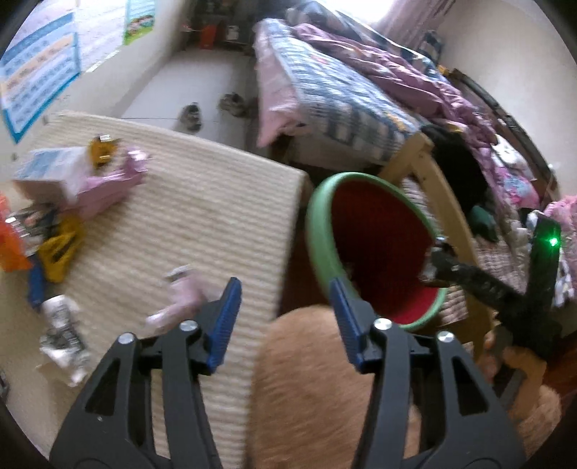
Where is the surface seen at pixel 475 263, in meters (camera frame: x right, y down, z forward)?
(0.303, 0.059, 0.258)

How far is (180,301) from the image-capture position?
0.600ft

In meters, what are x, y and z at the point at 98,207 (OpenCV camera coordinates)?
(-0.214, -0.022, 0.183)

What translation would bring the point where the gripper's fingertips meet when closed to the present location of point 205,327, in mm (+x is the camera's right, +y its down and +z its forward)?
(-31, 4, -55)

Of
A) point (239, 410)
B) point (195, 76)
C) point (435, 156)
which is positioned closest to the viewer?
point (239, 410)

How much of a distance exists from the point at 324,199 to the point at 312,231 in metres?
0.04

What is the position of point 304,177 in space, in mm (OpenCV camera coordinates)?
(27, -76, 334)

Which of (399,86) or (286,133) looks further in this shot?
(399,86)

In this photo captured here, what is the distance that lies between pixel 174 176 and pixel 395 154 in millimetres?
456

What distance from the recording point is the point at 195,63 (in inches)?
52.23

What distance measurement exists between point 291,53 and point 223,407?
0.83m

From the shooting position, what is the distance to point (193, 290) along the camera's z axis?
19.3 cm

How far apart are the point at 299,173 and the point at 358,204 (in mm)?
121

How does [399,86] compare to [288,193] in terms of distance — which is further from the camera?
[399,86]

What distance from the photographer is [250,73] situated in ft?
4.45

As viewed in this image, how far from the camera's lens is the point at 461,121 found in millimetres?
819

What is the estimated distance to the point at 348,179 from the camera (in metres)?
0.31

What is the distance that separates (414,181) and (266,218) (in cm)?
40.8

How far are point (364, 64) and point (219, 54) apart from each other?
1.53 m

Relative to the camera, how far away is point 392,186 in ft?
1.14

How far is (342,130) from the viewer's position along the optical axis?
40.7cm

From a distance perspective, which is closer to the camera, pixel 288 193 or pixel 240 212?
pixel 240 212

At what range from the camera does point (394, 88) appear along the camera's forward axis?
73.7cm

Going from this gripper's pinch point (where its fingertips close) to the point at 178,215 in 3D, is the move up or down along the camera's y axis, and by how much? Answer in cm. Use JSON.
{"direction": "up", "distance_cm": 4.8}

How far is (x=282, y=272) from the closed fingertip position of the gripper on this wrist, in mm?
108

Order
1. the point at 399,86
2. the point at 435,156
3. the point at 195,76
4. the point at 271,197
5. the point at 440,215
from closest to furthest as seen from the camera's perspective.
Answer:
the point at 271,197 → the point at 440,215 → the point at 435,156 → the point at 399,86 → the point at 195,76

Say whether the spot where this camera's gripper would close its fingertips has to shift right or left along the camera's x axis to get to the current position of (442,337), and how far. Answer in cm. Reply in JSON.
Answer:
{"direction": "right", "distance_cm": 5.7}
